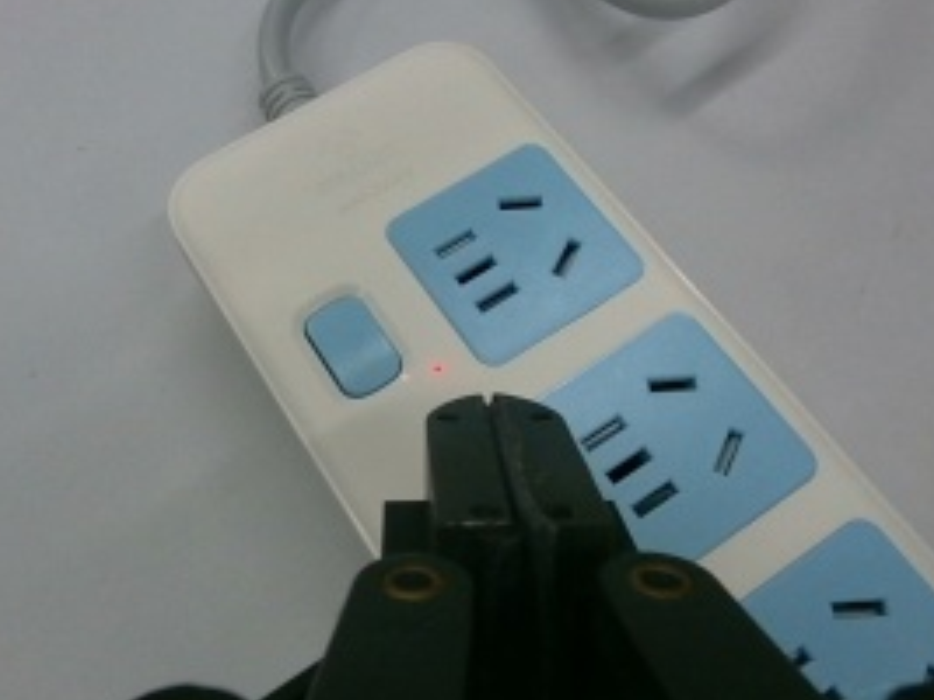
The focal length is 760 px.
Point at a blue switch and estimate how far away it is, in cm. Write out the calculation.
Pixel: (358, 351)
Opposite edges: (327, 363), (380, 329)
Span in pixels = sqrt((380 - 327)^2 + (363 - 329)^2) = 63 px
Actual span ≈ 1.1 cm
Depth = focal length * actual span / span in pixels = 760 * 1.1 / 63 = 13.3 cm
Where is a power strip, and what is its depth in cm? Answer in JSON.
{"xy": [428, 267], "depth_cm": 13.3}
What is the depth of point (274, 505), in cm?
14.8
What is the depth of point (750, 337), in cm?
15.7
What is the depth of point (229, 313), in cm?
13.3
